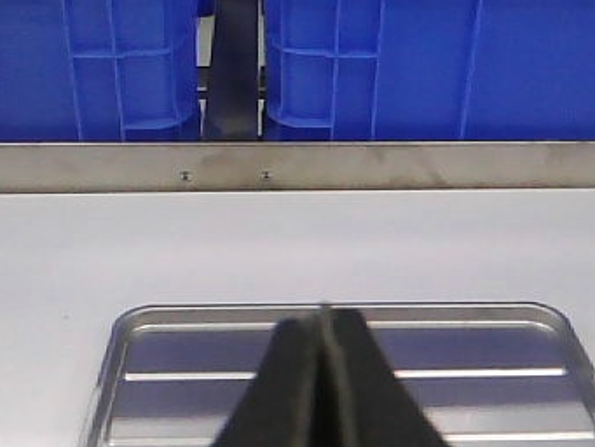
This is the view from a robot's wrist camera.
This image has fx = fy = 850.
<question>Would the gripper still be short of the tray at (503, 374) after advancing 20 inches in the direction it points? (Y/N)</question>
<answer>N</answer>
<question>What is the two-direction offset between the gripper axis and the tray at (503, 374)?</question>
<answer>right: 0.09 metres, then down: 0.18 metres</answer>
